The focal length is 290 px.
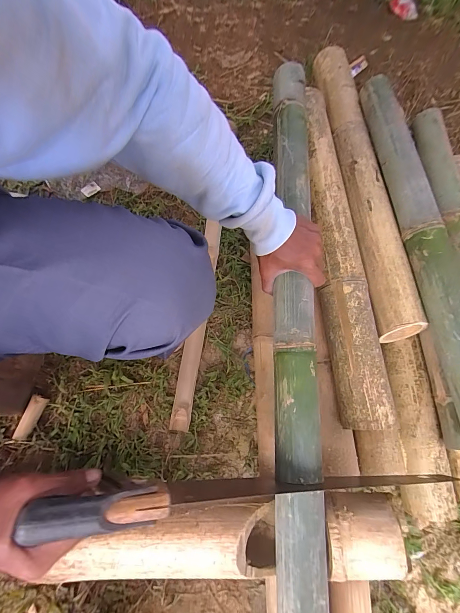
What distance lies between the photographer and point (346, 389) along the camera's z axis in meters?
0.443

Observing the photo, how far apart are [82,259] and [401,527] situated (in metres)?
0.450

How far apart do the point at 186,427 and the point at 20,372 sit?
12.39 inches

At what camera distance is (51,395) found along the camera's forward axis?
0.571 meters

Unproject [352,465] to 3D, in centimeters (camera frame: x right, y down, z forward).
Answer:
(19.5, 25.3, 45.8)

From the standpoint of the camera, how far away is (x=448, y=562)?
476 mm

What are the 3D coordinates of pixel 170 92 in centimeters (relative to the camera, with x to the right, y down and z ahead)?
(-5.5, -19.6, 26.4)

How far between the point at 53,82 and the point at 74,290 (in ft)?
0.473

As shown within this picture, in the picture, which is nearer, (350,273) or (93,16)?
(93,16)

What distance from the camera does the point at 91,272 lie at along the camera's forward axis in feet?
0.699

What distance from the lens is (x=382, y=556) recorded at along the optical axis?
330 millimetres

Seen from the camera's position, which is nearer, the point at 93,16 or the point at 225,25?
the point at 93,16

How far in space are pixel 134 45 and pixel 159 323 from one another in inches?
8.50

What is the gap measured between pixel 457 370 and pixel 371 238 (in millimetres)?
244

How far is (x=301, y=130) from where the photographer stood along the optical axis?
0.488 metres

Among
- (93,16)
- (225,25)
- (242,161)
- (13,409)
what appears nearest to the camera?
(93,16)

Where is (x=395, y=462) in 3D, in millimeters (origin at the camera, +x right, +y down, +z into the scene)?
(263, 247, 457)

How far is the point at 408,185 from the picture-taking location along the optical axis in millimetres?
489

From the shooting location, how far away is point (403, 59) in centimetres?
74.6

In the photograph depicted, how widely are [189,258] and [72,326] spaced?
0.372ft

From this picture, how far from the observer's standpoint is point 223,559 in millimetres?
347

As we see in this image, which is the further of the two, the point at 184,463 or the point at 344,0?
the point at 344,0

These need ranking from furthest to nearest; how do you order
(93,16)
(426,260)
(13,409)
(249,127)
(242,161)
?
(249,127) → (13,409) → (426,260) → (242,161) → (93,16)
